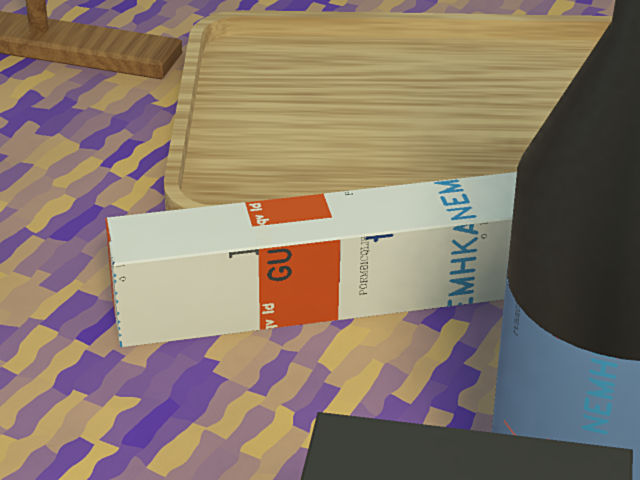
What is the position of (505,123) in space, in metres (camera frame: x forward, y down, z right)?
(0.842, -0.061, 0.097)

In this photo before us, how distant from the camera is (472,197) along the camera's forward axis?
0.71 m

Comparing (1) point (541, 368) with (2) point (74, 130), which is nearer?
(1) point (541, 368)

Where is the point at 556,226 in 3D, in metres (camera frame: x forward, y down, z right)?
(0.451, -0.004, 0.067)

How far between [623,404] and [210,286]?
0.26 meters

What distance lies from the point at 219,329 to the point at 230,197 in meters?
0.10

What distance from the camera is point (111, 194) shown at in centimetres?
79.2

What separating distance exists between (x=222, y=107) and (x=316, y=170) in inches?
3.07

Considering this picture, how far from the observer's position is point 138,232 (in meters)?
0.69

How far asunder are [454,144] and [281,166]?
0.09m

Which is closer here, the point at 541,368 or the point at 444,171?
the point at 541,368

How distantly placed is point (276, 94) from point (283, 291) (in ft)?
0.64

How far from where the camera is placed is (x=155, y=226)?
0.69m

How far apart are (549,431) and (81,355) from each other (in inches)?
10.50

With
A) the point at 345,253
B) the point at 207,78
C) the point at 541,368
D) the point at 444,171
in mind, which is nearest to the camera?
the point at 541,368

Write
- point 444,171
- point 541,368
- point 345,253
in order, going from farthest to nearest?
1. point 444,171
2. point 345,253
3. point 541,368

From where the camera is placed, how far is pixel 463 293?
2.357ft

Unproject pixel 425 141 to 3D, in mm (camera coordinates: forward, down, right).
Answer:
(828, -51, 54)

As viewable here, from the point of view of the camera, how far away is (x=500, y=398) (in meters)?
0.51

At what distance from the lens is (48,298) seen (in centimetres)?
72.5

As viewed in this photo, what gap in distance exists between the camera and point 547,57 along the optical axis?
899 mm

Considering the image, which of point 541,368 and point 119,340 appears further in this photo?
point 119,340

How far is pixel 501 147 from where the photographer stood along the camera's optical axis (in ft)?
2.70
